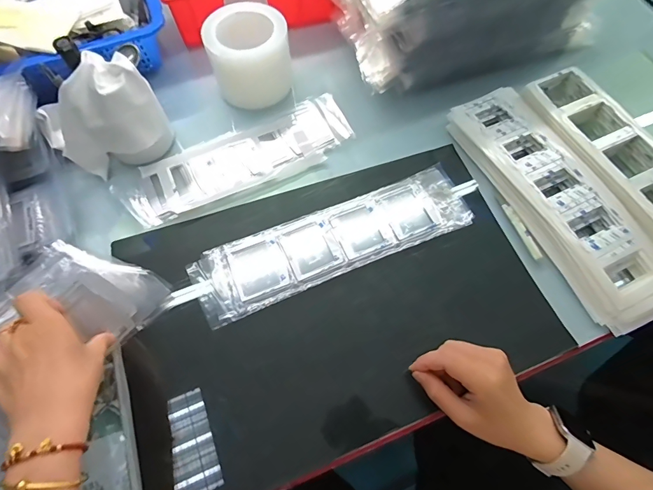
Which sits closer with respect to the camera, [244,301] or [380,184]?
[244,301]

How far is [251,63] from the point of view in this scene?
506 millimetres

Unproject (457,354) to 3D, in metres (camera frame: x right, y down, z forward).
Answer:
(0.120, 0.100, 0.352)

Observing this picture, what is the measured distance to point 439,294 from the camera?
455 millimetres

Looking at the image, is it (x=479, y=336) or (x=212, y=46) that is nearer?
(x=479, y=336)

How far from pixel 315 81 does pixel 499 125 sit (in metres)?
0.35

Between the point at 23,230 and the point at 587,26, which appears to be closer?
the point at 23,230

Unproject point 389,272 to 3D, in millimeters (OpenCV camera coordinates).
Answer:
(74, 33, 456)

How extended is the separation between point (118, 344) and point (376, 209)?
0.33 metres

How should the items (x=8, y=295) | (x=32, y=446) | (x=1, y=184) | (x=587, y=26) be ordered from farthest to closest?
(x=587, y=26)
(x=1, y=184)
(x=8, y=295)
(x=32, y=446)

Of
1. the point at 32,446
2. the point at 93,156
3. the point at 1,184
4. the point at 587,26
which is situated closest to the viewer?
the point at 32,446

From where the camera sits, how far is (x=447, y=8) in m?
0.48

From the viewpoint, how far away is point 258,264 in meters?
0.45

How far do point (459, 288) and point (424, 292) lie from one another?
0.04 meters

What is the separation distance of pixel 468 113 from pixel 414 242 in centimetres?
20.1

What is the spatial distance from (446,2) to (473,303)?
365 millimetres

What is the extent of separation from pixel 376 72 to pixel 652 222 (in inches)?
14.85

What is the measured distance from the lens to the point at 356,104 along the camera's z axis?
70.7 centimetres

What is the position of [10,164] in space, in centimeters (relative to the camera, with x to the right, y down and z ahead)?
(-38.5, -9.8, 46.7)

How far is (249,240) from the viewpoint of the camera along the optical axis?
0.46 metres

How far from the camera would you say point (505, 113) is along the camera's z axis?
52.5cm

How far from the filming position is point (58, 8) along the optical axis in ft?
1.72

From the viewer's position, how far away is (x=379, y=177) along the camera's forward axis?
0.51 metres
